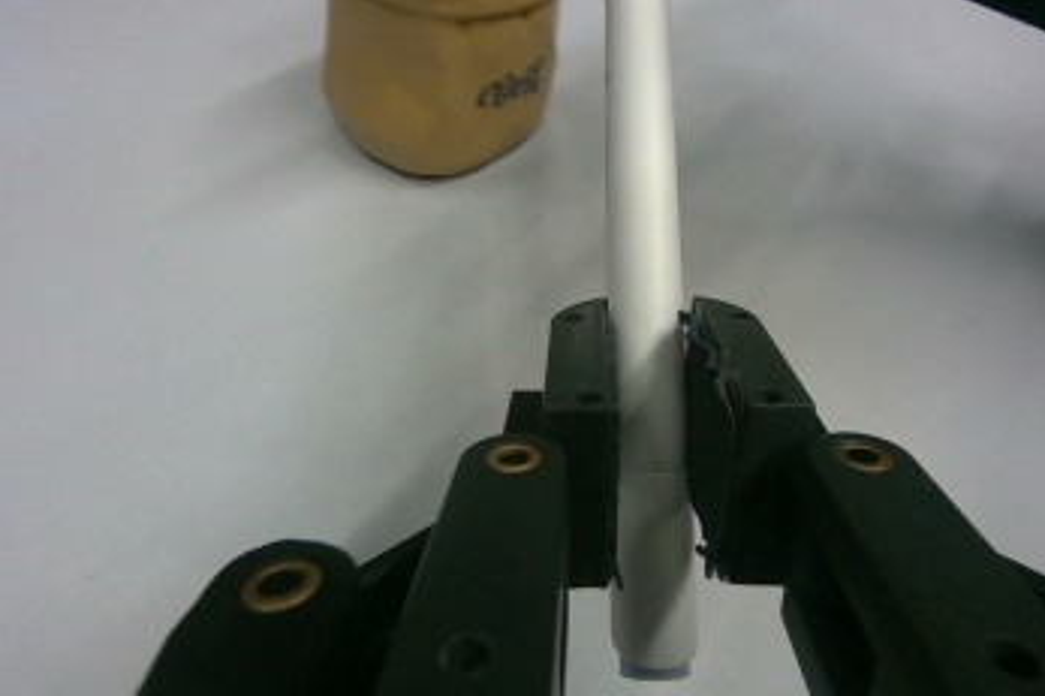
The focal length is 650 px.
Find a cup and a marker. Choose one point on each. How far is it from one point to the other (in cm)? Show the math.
Cup: at (438, 76), depth: about 20.3 cm
Marker: at (642, 245), depth: about 9.2 cm
Offset in the image plane: about 8.6 cm
Depth offset = 20.3 - 9.2 = 11.1 cm
Distance = sqrt(offset in the image plane^2 + depth offset^2) = sqrt(8.6^2 + 11.1^2) = 14.0 cm
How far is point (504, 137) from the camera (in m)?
0.24
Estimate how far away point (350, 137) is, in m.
0.24
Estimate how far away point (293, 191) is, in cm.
22.1
